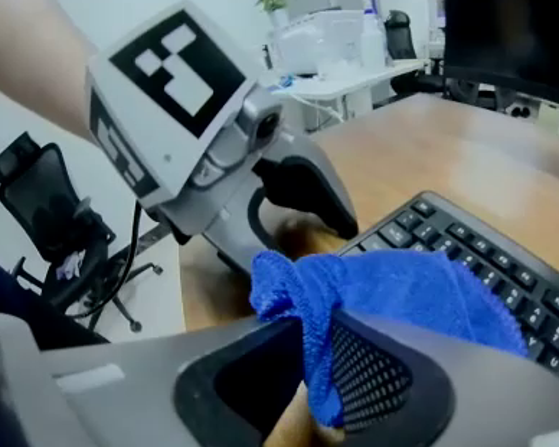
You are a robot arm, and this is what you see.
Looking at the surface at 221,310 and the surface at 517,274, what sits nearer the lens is the surface at 517,274.
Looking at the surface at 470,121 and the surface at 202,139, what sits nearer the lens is the surface at 202,139.
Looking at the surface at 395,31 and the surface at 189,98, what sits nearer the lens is the surface at 189,98.
